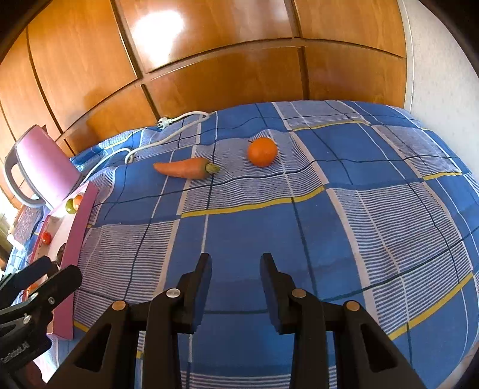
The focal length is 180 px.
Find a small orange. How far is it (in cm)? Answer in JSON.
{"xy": [262, 150], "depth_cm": 21.7}
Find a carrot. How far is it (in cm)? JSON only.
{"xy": [198, 168], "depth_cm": 23.3}
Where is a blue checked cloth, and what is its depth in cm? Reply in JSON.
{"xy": [365, 207], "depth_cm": 15.8}
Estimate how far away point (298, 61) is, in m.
0.315
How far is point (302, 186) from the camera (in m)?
0.195
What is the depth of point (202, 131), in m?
0.343
